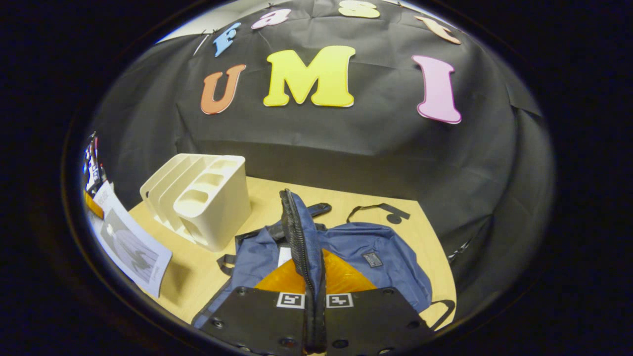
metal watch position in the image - not in view
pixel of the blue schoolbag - (385,262)
